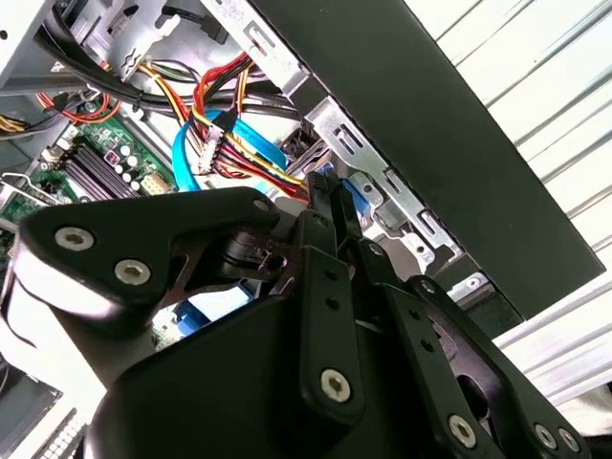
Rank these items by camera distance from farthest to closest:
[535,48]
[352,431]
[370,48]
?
[535,48]
[370,48]
[352,431]

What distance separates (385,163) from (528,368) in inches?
13.41

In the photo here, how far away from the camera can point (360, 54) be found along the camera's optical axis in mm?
124

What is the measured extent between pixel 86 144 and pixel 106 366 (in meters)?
0.298

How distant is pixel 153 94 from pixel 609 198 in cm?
35.9

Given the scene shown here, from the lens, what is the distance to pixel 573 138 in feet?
0.941

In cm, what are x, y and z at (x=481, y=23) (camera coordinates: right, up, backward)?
(12.5, 14.4, -26.4)

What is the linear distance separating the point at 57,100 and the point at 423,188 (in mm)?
262

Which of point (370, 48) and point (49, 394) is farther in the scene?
point (49, 394)

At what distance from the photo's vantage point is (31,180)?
322 mm

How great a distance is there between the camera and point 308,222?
0.389ft

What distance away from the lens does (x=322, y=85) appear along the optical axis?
0.436 feet

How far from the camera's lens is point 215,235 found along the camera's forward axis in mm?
99

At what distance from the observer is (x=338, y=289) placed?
89 mm

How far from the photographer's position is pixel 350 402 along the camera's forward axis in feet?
0.201

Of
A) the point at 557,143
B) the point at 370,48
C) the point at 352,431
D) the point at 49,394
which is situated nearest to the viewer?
the point at 352,431

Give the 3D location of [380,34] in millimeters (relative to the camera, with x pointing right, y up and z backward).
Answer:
(24, 62, -121)

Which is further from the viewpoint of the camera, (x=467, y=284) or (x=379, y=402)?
(x=467, y=284)

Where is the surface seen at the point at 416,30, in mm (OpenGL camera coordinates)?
(35, 63, -119)

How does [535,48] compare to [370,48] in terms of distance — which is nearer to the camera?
[370,48]

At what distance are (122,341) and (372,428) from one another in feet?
0.156

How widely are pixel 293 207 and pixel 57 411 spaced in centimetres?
37.8

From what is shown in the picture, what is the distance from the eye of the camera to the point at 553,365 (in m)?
0.366
